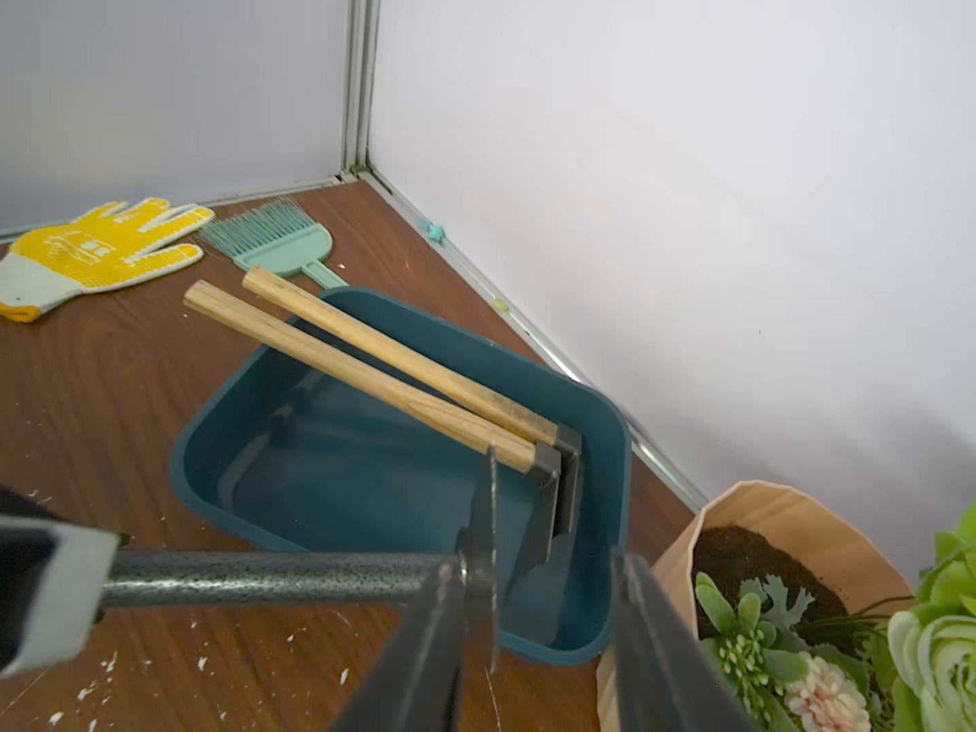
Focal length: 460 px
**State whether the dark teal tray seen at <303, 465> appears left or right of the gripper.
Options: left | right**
left

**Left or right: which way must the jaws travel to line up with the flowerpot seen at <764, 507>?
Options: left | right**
right

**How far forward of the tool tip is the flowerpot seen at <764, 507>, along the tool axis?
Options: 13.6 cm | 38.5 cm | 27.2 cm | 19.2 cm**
19.2 cm

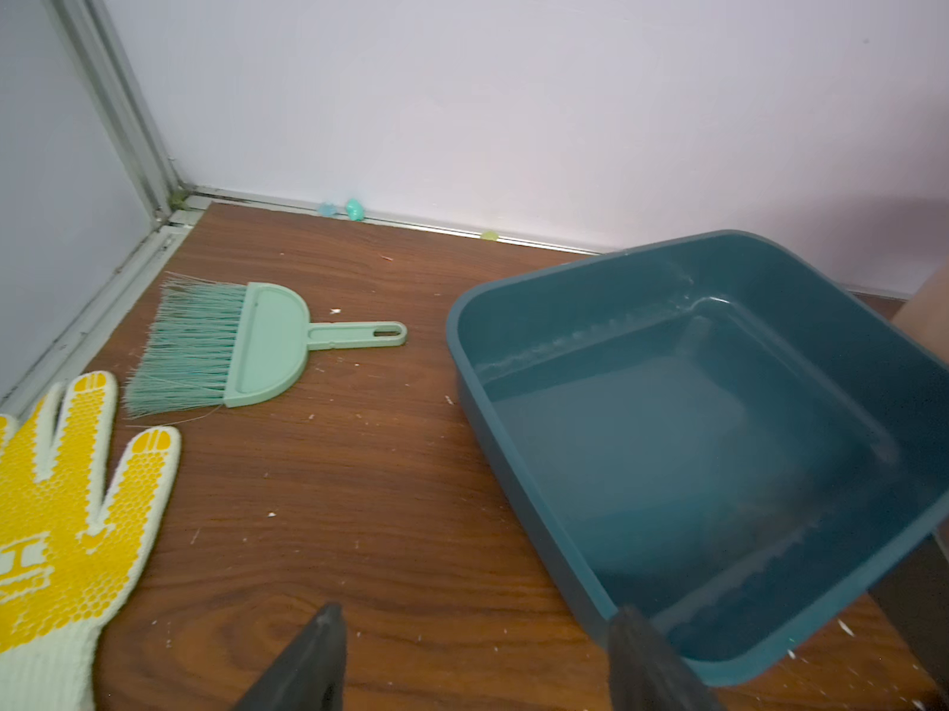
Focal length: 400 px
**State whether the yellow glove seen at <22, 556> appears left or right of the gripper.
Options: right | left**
left

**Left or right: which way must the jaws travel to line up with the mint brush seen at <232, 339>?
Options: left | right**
left

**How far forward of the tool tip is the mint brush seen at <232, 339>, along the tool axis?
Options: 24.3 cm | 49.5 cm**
24.3 cm

